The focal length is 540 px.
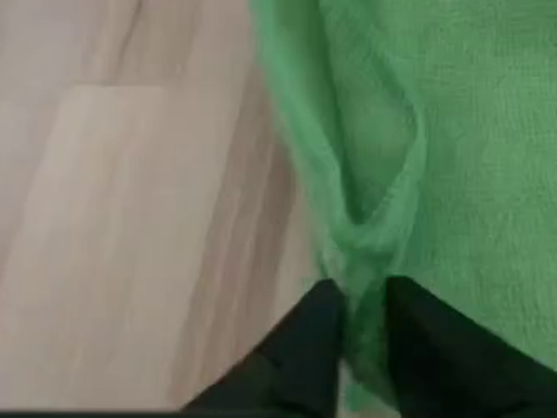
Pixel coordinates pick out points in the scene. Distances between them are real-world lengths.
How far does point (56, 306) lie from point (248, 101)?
8.9cm

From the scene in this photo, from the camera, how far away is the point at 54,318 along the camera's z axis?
17.2cm

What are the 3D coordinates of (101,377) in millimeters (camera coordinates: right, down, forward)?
(-52, 49, 161)

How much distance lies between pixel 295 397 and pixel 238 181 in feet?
0.374

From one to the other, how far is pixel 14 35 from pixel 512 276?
0.663ft

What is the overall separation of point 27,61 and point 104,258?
0.091 m

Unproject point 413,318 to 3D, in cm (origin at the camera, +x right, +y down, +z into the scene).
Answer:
(2.1, 1.7, 8.4)

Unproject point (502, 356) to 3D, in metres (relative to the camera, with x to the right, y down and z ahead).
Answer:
(0.029, 0.019, 0.069)

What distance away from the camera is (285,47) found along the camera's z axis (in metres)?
0.162

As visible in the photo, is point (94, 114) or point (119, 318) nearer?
point (119, 318)

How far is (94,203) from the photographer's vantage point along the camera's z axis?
18.2 centimetres

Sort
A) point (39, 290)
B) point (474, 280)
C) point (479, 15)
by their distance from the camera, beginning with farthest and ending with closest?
point (39, 290)
point (479, 15)
point (474, 280)

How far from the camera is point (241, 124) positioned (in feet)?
0.578

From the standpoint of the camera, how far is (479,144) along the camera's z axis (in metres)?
0.145

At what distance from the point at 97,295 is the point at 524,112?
0.136 m

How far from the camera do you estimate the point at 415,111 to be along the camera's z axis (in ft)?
0.498

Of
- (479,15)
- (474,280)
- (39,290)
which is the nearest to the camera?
(474,280)

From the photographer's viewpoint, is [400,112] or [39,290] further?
[39,290]

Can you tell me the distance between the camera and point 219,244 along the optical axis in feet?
0.540

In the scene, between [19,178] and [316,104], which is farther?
[19,178]

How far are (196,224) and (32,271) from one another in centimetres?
5.7

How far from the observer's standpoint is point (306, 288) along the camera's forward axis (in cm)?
15.3

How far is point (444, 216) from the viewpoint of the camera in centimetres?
13.9
